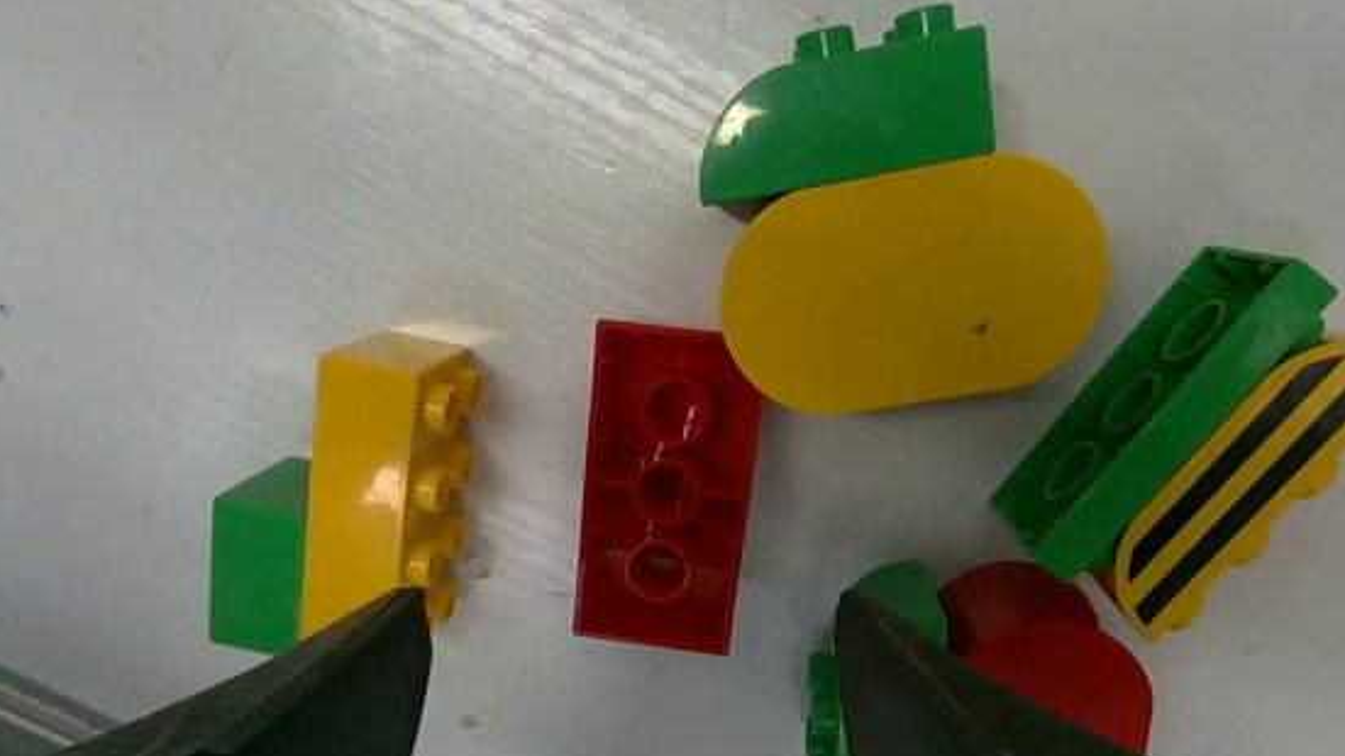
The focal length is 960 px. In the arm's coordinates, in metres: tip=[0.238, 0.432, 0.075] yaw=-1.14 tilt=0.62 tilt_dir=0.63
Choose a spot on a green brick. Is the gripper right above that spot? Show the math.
Green brick: pixel (1158, 403)
Spot straight below the gripper: (662, 544)
Offset right in the image ≈ 0.086 m
Offset up in the image ≈ 0.029 m
Image right, in the arm's axes = (cos(yaw), sin(yaw)) = (cos(-1.14), sin(-1.14)) = (0.418, -0.909)
Image up, in the arm's axes = (-sin(yaw), cos(yaw)) = (0.909, 0.418)
Move = offset right × image right + offset up × image up = 0.086 × (0.418, -0.909) + 0.029 × (0.909, 0.418) = (0.062, -0.066) m
Target = tip + move = (0.238, 0.432) + (0.062, -0.066) = (0.300, 0.366) m
Length of the move = √(0.062² + (-0.066)²) = 0.091 m
Lined up (within 0.02 m)? 0.091 ≥ 0.02, so no
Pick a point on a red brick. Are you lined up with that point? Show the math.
Red brick: pixel (665, 484)
Spot straight below the gripper: (662, 544)
Offset right in the image ≈ 0.001 m
Offset up in the image ≈ 0.011 m
Image right, in the arm's axes = (cos(yaw), sin(yaw)) = (cos(-1.14), sin(-1.14)) = (0.418, -0.909)
Image up, in the arm's axes = (-sin(yaw), cos(yaw)) = (0.909, 0.418)
Move = offset right × image right + offset up × image up = 0.001 × (0.418, -0.909) + 0.011 × (0.909, 0.418) = (0.010, 0.004) m
Target = tip + move = (0.238, 0.432) + (0.010, 0.004) = (0.248, 0.436) m
Length of the move = √(0.010² + 0.004²) = 0.011 m
Lined up (within 0.02 m)? 0.011 < 0.02, so yes
